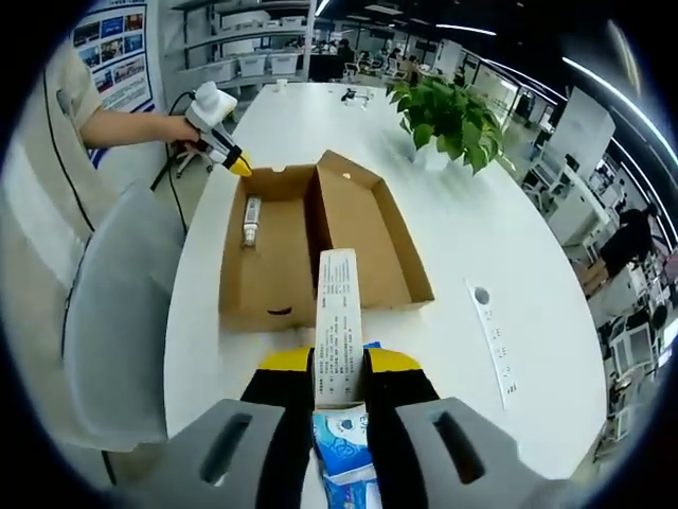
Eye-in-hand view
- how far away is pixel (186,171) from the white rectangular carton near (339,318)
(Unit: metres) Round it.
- The real-world distance between the white rectangular carton near (339,318) and pixel (186,171) is approximately 2.34 m.
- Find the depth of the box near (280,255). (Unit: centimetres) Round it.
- The camera is separated from the box near (280,255) by 39 cm.
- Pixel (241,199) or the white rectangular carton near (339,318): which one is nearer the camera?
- From the camera's viewpoint, the closer of pixel (241,199) and the white rectangular carton near (339,318) is the white rectangular carton near (339,318).
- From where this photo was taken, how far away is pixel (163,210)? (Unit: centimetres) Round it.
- Looking through the camera, pixel (163,210) is about 34 cm away.
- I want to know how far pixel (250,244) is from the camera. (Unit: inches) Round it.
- Pixel (250,244) has a depth from the camera of 15 in.
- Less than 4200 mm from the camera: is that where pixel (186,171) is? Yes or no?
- Yes
